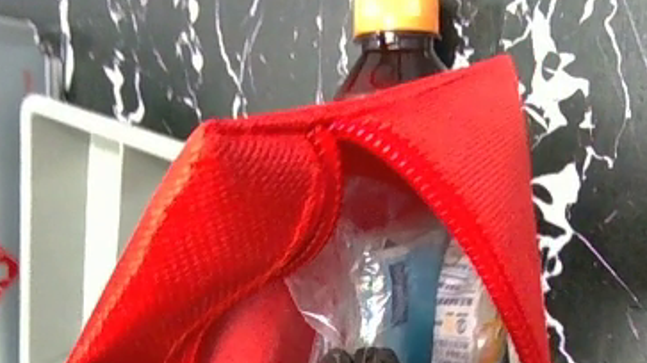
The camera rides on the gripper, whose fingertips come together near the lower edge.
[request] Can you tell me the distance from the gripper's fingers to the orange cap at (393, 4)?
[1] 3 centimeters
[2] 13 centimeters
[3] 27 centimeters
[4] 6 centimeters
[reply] [2]
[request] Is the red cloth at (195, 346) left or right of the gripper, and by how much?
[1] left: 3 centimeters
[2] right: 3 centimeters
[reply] [1]
